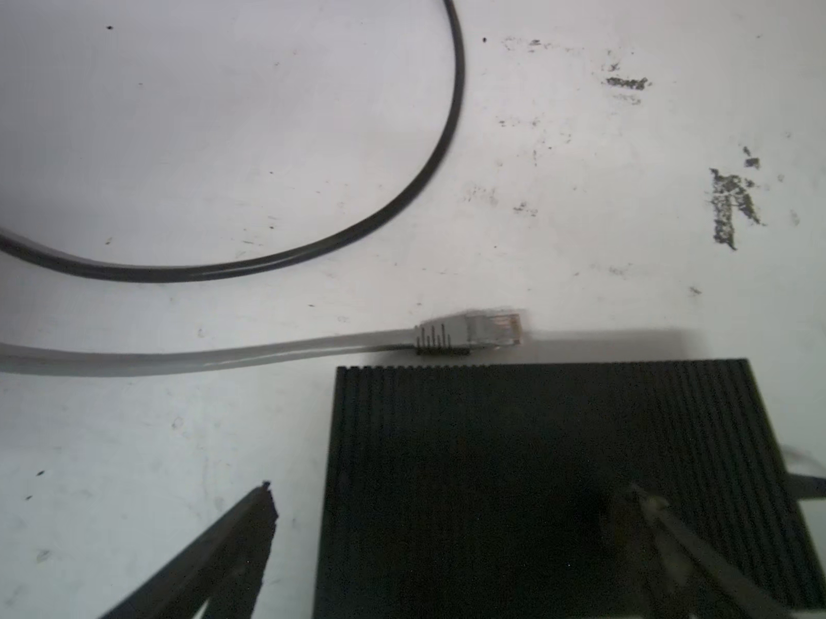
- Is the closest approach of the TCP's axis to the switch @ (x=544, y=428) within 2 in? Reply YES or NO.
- YES
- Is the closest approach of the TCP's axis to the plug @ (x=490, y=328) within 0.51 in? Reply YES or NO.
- NO
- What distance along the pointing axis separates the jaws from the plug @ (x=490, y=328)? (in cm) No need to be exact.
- Approximately 6 cm
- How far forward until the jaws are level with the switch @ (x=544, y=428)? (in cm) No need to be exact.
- Approximately 2 cm
